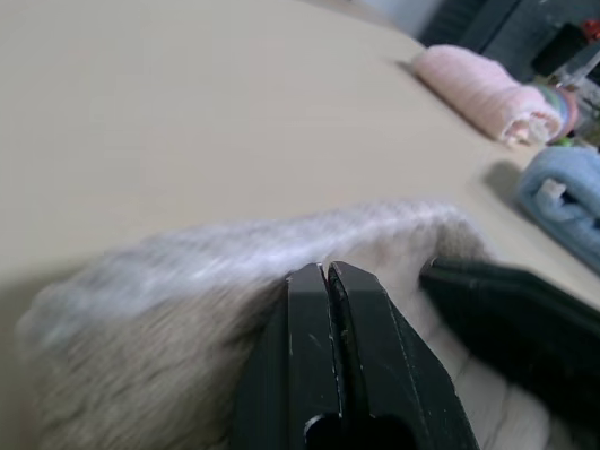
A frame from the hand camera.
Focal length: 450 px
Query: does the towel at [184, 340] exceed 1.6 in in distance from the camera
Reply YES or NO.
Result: YES.
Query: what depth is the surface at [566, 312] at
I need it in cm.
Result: 12.4
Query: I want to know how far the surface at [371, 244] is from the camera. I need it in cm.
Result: 12.3
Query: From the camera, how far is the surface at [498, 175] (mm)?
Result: 378
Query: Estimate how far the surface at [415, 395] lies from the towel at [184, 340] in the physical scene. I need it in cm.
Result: 3.8
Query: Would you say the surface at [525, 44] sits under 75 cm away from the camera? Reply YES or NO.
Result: NO.
